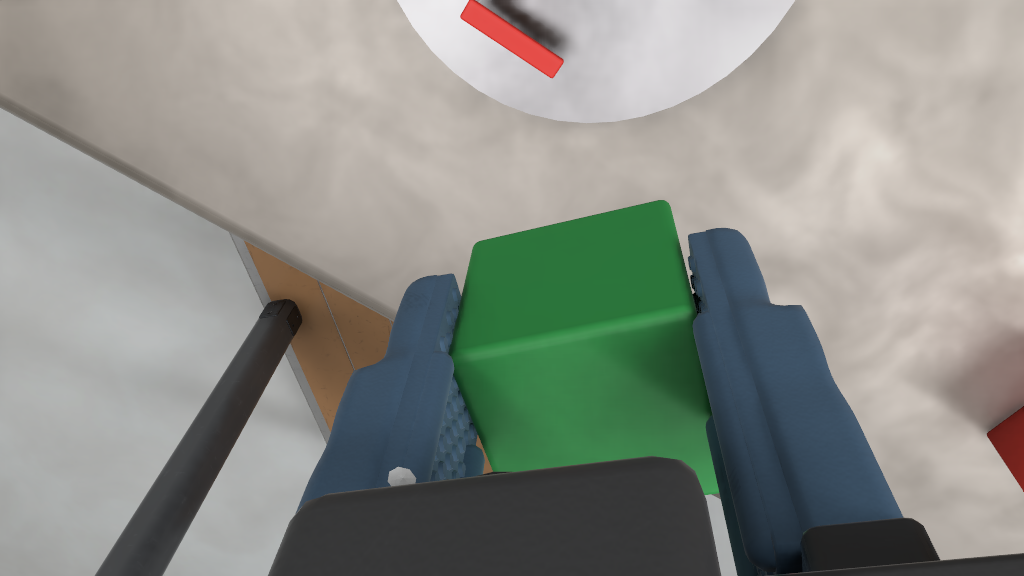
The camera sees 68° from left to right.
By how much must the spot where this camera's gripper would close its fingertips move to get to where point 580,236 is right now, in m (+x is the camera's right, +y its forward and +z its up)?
(0.000, 0.003, 0.015)

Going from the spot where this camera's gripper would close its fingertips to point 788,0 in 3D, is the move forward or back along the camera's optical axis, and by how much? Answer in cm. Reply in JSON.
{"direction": "forward", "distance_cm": 11.8}

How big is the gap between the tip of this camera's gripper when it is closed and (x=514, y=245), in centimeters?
2.1

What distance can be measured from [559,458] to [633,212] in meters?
0.054

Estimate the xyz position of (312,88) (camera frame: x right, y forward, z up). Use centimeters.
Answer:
(-8.5, 32.7, 8.5)

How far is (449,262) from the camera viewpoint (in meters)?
0.367

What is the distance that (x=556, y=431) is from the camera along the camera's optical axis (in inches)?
5.66

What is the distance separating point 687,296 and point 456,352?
0.042m

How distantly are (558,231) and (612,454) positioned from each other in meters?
0.049

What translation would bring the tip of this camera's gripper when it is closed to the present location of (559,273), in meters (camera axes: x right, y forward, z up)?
(-0.005, -0.007, 0.007)

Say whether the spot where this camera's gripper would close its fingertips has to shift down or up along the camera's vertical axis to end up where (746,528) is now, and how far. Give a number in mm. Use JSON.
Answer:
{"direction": "down", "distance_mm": 23}

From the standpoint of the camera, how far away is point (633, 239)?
0.153m

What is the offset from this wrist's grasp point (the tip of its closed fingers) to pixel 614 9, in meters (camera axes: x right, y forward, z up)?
(0.023, 0.121, 0.106)

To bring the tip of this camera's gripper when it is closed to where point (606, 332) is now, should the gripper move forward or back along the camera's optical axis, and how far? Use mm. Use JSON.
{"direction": "back", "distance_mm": 26}

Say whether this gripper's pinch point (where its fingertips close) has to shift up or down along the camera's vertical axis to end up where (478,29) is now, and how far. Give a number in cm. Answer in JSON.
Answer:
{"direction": "up", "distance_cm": 9.7}

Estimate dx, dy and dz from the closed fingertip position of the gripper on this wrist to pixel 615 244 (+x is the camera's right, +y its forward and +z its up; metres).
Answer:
(0.007, -0.004, 0.013)

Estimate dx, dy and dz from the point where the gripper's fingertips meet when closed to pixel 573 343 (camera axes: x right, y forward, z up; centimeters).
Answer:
(-0.3, -2.5, -0.5)

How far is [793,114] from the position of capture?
0.317 meters

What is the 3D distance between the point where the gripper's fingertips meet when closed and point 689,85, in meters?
0.168

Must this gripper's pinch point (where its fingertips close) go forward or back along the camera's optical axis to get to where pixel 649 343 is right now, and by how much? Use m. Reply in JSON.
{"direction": "back", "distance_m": 0.026}
